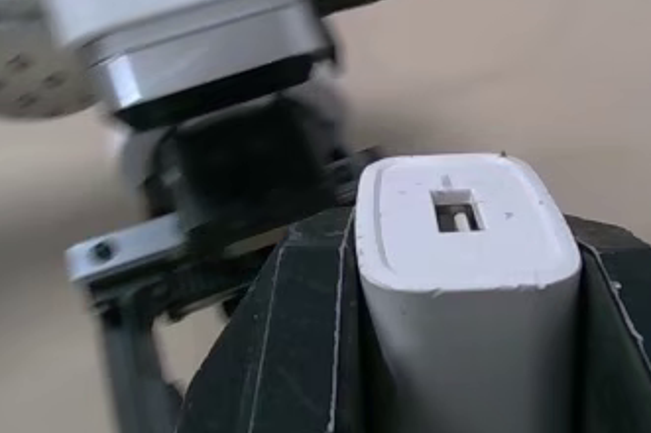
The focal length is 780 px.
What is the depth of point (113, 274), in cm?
18.3
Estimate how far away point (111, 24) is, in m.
0.146
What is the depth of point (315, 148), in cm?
20.1
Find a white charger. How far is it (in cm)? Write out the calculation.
Location: (469, 260)
Opposite edges: (392, 378), (571, 378)
Size in the image = 571 − 392 = 179 px
Actual size ≈ 1.8 cm
Depth = focal length × actual size / size in the image = 780 × 1.8 / 179 = 7.8 cm
